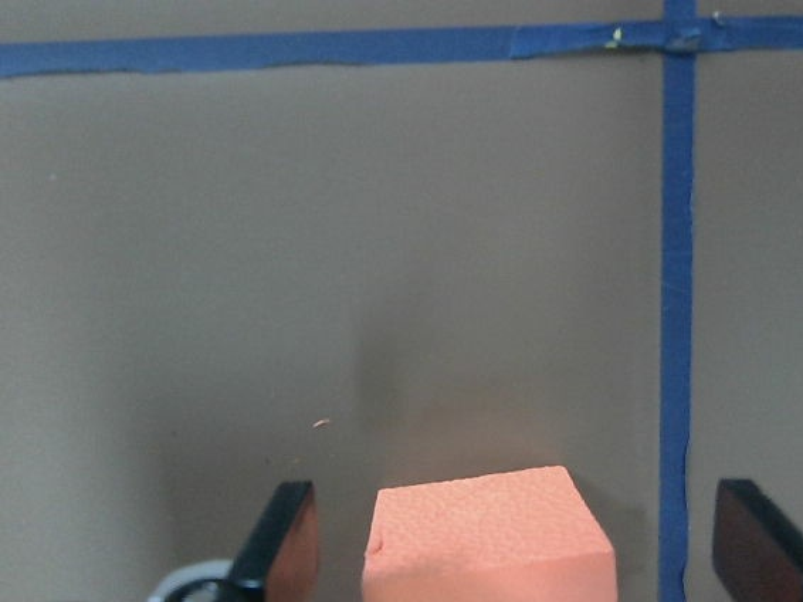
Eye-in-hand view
The gap between the jaw tips and the orange block is about 0.8 inches.
